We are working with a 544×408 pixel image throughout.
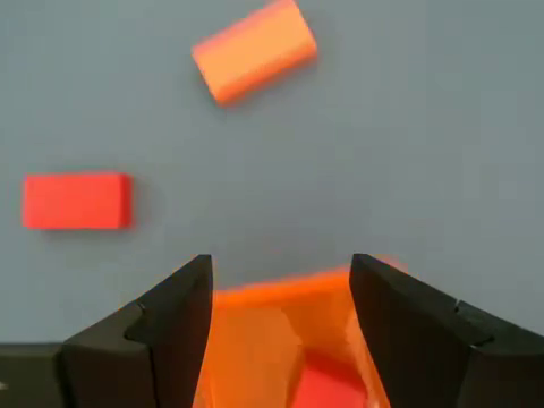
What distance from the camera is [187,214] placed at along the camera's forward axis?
204mm

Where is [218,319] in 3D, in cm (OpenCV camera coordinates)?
(-2.9, 6.1, 19.3)

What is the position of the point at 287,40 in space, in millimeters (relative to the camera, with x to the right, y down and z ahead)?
(8, -85, 191)

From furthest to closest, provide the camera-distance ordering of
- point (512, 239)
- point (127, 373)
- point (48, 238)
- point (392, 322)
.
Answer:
point (48, 238)
point (512, 239)
point (392, 322)
point (127, 373)

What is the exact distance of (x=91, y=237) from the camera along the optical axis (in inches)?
8.22

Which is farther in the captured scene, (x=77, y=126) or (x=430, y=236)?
(x=77, y=126)

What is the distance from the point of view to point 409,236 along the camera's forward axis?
7.47 inches

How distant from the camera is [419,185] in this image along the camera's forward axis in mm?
192

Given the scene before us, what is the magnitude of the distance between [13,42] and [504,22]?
0.291 meters

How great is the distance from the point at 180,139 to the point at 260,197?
0.057 m

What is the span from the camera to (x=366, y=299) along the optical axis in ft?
0.312

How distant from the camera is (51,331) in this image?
0.207m

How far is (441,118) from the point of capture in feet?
0.635

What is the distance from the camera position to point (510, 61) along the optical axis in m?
0.192

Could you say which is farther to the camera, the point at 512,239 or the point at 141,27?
the point at 141,27

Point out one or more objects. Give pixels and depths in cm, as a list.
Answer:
- orange-red tray [268, 329]: 19.0 cm
- red block [329, 380]: 16.5 cm

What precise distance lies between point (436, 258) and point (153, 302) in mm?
157

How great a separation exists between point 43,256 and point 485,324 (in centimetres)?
22.8
